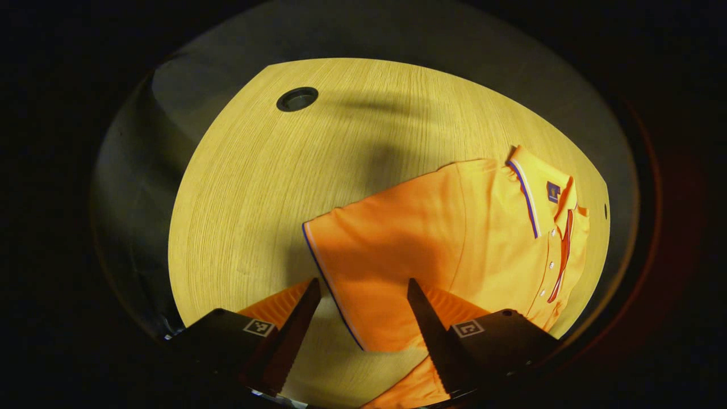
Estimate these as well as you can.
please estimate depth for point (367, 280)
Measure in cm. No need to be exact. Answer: Point (367, 280) sits about 14 cm away.
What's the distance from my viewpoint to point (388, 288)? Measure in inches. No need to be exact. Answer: It's 5 in away.
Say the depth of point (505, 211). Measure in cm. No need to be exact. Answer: Around 14 cm.
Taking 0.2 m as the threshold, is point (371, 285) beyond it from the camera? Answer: nope
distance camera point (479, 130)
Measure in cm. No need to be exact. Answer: Close to 17 cm.
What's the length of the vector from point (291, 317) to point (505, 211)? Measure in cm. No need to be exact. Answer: The distance is about 20 cm.
